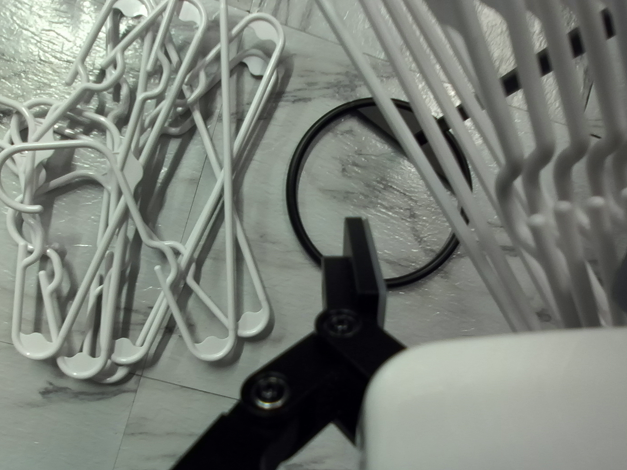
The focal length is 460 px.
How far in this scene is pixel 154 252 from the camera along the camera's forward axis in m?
0.367

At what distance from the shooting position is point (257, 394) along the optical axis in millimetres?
91

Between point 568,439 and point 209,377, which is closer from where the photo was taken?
point 568,439

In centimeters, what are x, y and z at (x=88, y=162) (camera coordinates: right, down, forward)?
(-17.4, -5.6, 35.4)

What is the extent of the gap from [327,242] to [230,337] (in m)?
0.111

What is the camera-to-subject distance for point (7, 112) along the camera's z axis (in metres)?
0.347

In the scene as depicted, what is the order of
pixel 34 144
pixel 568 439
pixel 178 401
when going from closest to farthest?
pixel 568 439 → pixel 34 144 → pixel 178 401

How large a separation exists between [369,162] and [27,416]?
0.339m

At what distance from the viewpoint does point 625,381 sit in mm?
70

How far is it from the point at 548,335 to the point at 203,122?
33.5 cm

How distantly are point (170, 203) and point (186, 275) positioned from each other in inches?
2.35

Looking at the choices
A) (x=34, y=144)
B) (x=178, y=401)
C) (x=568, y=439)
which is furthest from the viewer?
(x=178, y=401)

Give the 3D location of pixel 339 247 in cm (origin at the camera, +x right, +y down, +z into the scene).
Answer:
(2.2, 1.1, 39.1)

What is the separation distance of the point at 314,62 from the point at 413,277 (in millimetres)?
199

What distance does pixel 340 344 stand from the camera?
0.320 feet

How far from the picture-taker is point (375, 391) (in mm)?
74

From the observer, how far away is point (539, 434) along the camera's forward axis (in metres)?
0.063

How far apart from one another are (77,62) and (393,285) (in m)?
0.307

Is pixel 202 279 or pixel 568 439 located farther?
pixel 202 279

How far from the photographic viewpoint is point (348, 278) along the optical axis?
12.2cm

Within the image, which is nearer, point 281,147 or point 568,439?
point 568,439

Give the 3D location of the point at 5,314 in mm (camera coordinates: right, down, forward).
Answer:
(-236, 61, 349)

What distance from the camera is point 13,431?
1.147 ft
